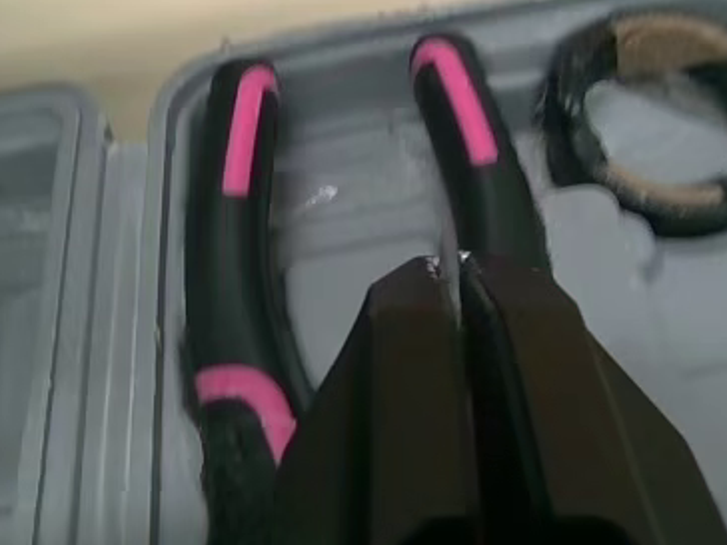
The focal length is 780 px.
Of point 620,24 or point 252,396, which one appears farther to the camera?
point 620,24

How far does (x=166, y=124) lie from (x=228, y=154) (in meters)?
0.020

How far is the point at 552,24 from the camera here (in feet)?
0.491

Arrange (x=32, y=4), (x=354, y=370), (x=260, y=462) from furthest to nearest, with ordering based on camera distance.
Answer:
(x=32, y=4)
(x=260, y=462)
(x=354, y=370)

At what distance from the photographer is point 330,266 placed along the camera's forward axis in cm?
14.1

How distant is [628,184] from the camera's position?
13.4 cm

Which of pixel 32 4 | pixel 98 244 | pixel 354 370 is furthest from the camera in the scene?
pixel 32 4

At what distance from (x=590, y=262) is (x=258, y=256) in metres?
0.055

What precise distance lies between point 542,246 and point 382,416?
0.067 metres

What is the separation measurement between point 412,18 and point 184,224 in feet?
0.197

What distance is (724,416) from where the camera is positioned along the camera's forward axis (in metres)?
0.115

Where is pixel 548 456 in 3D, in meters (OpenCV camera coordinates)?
(0.014, 0.014, 0.062)

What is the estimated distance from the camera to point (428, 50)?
0.146 metres

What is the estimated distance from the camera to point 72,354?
0.128 meters

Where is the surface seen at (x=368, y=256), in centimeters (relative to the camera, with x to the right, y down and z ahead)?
(0.1, -0.3, 14.1)

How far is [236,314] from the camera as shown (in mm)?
124

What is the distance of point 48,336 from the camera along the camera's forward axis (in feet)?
0.424

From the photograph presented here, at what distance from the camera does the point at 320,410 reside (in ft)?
0.237

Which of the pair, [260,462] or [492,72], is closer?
[260,462]

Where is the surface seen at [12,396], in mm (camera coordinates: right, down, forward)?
(-60, 21, 138)

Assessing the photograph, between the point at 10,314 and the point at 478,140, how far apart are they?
9.1cm

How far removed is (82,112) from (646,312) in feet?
0.365

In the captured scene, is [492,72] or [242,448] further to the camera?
[492,72]
